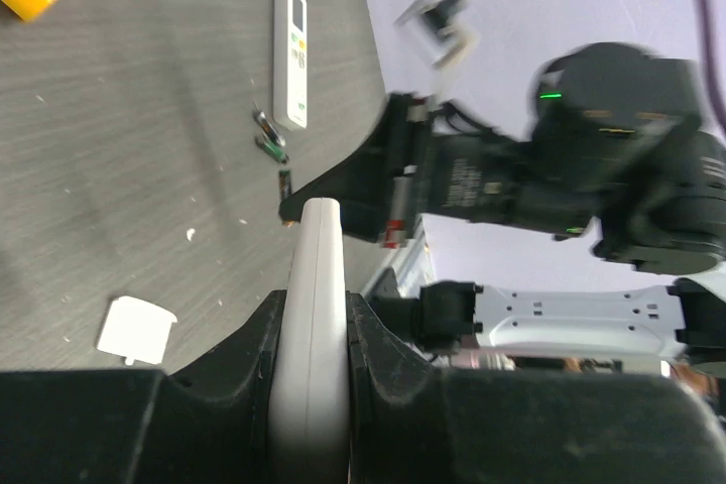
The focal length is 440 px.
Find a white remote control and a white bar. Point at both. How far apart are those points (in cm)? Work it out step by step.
White remote control: pixel (293, 120), depth ≈ 44.3 cm
White bar: pixel (309, 397), depth ≈ 8.3 cm
Gap in the image plane ≈ 15.6 cm
Depth gap = 44.3 - 8.3 = 36.0 cm
Total distance = √(gap in the image plane² + depth gap²) = √(15.6² + 36.0²) = 39.2 cm
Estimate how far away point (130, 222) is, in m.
0.289
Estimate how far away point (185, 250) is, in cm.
32.9
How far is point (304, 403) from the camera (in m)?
0.082
